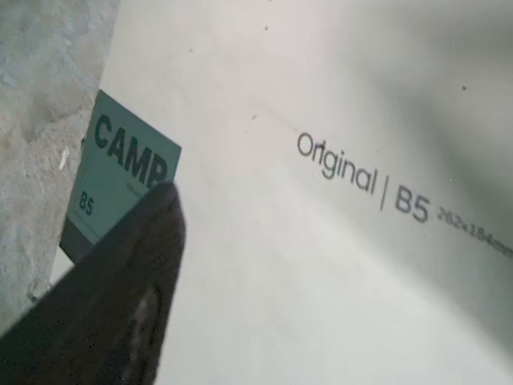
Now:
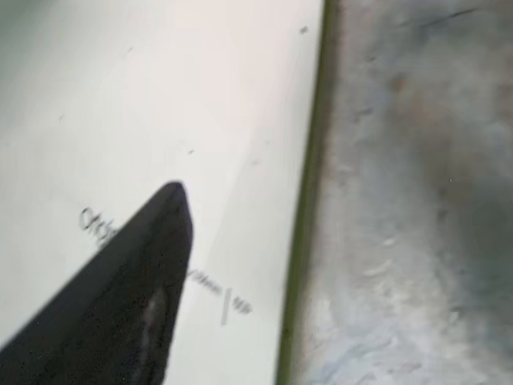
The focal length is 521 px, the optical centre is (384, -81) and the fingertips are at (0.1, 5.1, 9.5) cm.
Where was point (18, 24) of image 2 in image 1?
out of view
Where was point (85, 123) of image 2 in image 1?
[300, 39]
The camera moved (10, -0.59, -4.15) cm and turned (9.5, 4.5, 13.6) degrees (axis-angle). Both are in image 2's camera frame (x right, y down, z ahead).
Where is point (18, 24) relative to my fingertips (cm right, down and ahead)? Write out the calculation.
In image 1: out of view, so can't triangulate
Depth ≈ 20.8 cm
Right of the camera ≈ -14.7 cm
Down from the camera ≈ 3.9 cm
From the fingertips = (right, down, depth) - fingertips = (-14.7, 3.9, 20.8) - (0.1, 5.1, 9.5) = (-14.8, -1.2, 11.3) cm
Between the fingers? no
